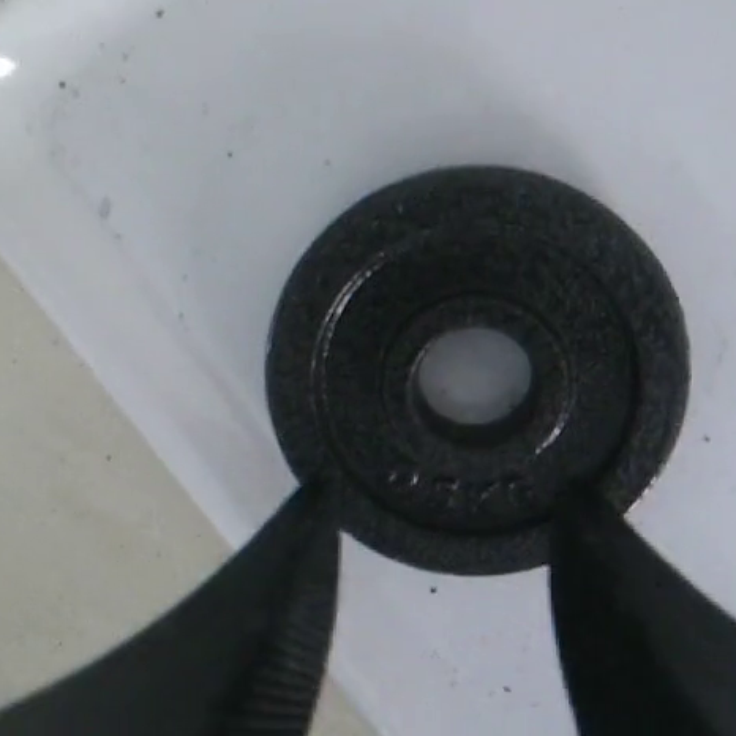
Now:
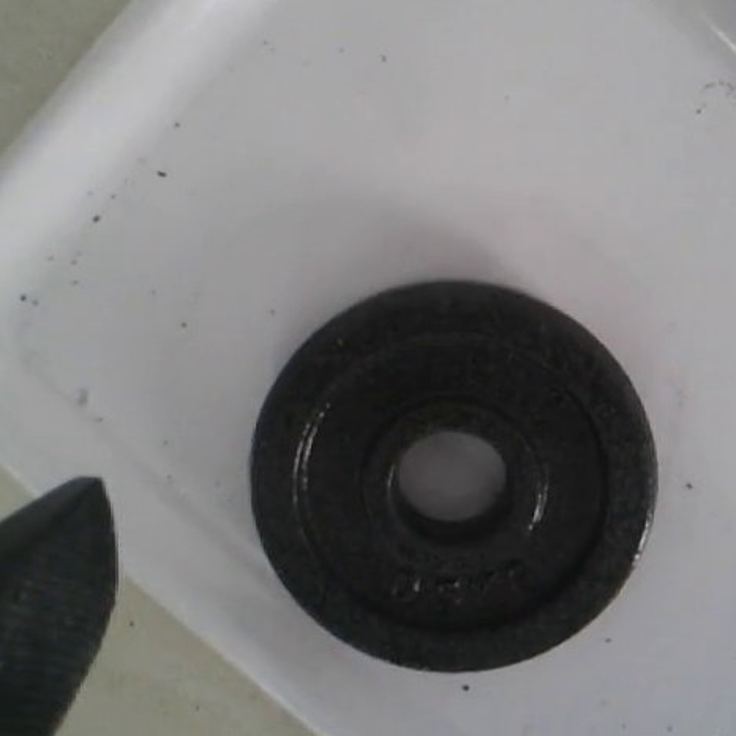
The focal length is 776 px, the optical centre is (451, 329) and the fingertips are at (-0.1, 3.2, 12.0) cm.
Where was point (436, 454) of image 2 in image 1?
[464, 352]
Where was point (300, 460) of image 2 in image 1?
[327, 325]
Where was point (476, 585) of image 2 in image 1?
[474, 490]
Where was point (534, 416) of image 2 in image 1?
[577, 332]
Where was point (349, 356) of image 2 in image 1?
[405, 226]
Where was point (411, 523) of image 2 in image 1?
[423, 415]
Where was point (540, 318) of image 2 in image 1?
[612, 230]
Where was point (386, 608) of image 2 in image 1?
[379, 495]
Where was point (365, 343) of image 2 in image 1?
[425, 216]
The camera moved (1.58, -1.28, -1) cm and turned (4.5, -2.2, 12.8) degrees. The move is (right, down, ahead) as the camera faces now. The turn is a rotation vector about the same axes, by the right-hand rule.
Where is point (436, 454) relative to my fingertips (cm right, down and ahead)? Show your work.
Match in image 1: (464, 352)
Lens distortion: small
With the camera's turn undone = (464, 352) rotated by (-4.5, 2.2, -12.8) degrees = (505, 406)
Disparity in x = 505 − 436 = 69 px
Pixels from centre = 505 − 451 = 54 px
Depth = (focal length × move right − pixels from centre × move ahead) / disparity = (776 × 1.58 − 54 × (-1)) / 69 = (1226.08 − (-54)) / 69 = 1280.08 / 69 = 18.6 cm
Right of the camera = (x − centre x) × depth / focal length = (436 − 451) × 18.6 / 776 = -0.4 cm
Down from the camera = (y − centre y) × depth / focal length = (454 − 329) × 18.6 / 776 = 3.0 cm
Offset = (right, down, depth) − fingertips = (-0.4, 3.0, 18.6) − (-0.1, 3.2, 12.0) = (-0.3, -0.2, 6.6) cm
Would closing now pinch that exact spot? no
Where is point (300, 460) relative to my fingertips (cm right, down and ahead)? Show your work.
Match in image 1: (327, 325)
Lens distortion: small
With the camera's turn undone = (327, 325) rotated by (-4.5, 2.2, -12.8) degrees = (366, 410)
Disparity in x = 366 − 300 = 66 px
Pixels from centre = 366 − 451 = -85 px
Depth = (focal length × move right − pixels from centre × move ahead) / disparity = (776 × 1.58 − (-85) × (-1)) / 66 = (1226.08 − 85) / 66 = 1141.08 / 66 = 17.3 cm
Right of the camera = (x − centre x) × depth / focal length = (300 − 451) × 17.3 / 776 = -3.4 cm
Down from the camera = (y − centre y) × depth / focal length = (460 − 329) × 17.3 / 776 = 2.9 cm
Offset = (right, down, depth) − fingertips = (-3.4, 2.9, 17.3) − (-0.1, 3.2, 12.0) = (-3.3, -0.3, 5.3) cm
Would closing now pinch that exact spot? no
